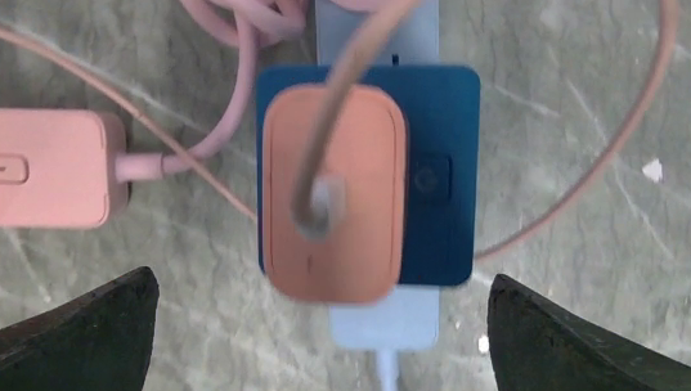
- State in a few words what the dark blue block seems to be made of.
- Hard plastic
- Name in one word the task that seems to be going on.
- Plugging
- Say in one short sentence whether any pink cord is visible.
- Yes, pink cord is visible.
- Is the distance from the camera to pixel (623, 371) smaller than the distance from the camera to the light blue power strip at (386, 323)?
- Yes
